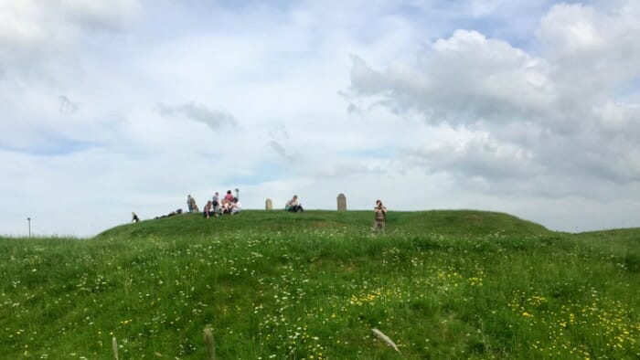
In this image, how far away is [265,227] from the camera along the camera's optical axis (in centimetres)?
3481

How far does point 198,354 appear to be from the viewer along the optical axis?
1132 centimetres

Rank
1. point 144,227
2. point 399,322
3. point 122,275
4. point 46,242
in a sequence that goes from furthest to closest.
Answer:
point 144,227
point 46,242
point 122,275
point 399,322

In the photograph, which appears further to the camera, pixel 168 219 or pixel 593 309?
pixel 168 219

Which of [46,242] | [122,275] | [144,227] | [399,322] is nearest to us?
[399,322]

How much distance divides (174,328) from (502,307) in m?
8.12

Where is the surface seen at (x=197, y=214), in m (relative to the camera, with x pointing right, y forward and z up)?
(-10.42, 42.97, -2.91)

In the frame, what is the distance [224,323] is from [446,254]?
8.55m

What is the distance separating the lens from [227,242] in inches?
728

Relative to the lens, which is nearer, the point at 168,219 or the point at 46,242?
the point at 46,242

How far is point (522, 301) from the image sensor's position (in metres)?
13.1

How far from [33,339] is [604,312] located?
14.4 metres

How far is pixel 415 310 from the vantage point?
12.4 m

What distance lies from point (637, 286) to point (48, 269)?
18912 mm

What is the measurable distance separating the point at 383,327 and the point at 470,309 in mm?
2446

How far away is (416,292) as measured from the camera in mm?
13383

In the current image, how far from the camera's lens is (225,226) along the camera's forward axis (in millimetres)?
36312

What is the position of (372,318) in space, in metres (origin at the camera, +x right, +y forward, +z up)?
(1.23, 11.86, -3.24)

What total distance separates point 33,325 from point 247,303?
591cm

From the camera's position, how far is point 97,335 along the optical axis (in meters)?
12.6

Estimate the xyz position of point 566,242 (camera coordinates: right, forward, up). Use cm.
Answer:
(1001, 2061, -255)

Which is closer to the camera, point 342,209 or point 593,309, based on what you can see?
point 593,309

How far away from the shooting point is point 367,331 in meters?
11.3
